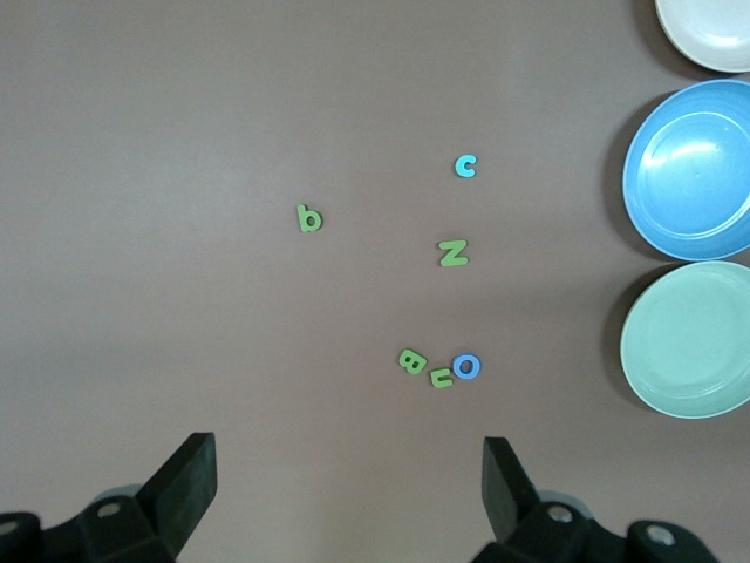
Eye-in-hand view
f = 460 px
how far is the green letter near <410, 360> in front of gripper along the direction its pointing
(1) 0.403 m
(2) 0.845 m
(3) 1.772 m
(1) 0.403 m
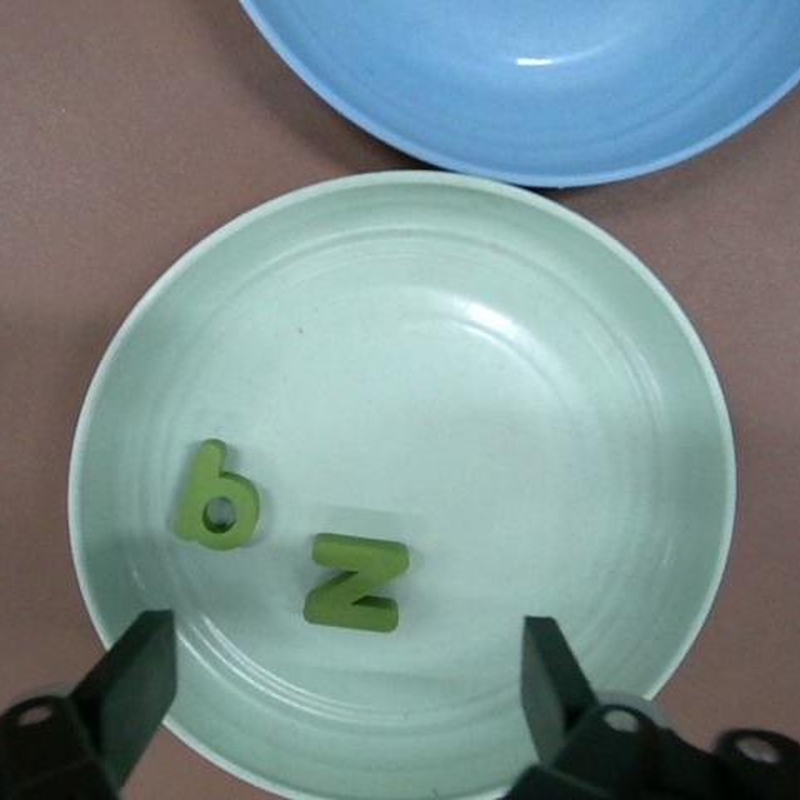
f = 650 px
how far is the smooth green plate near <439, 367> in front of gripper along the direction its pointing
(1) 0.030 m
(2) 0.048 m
(2) 0.048 m
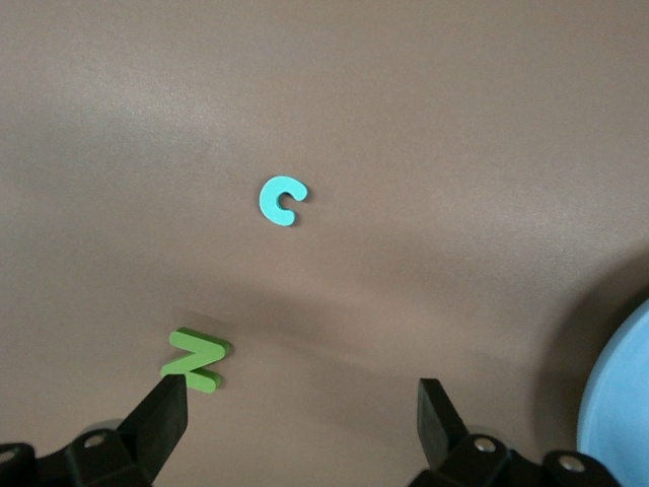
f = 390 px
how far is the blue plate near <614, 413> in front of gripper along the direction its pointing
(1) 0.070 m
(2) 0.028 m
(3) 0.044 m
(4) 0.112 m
(3) 0.044 m
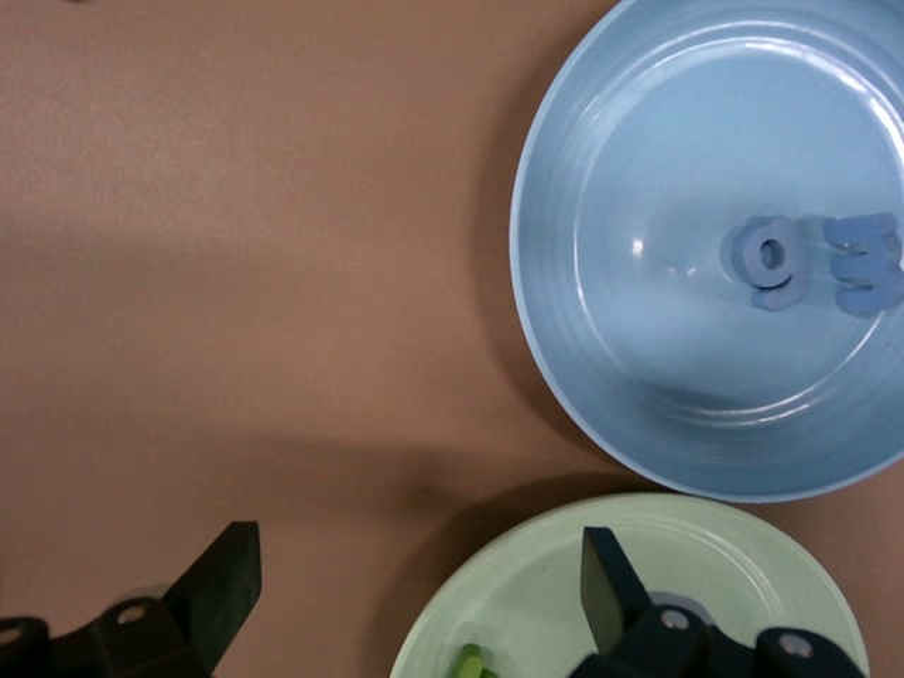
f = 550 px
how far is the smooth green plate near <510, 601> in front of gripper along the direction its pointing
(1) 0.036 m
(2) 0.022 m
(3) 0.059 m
(3) 0.059 m
